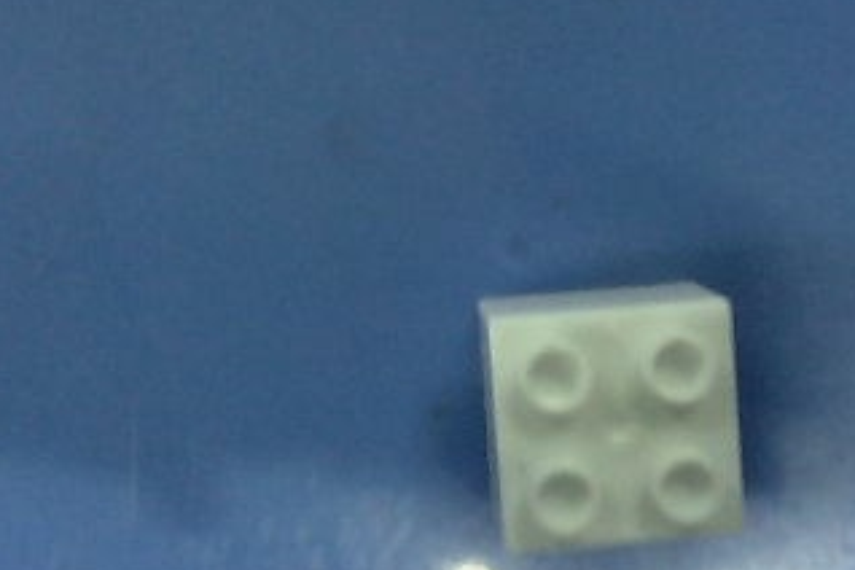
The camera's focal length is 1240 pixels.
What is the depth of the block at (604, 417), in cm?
18.7
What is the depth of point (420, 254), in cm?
20.3
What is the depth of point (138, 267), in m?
0.201
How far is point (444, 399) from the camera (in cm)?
20.6
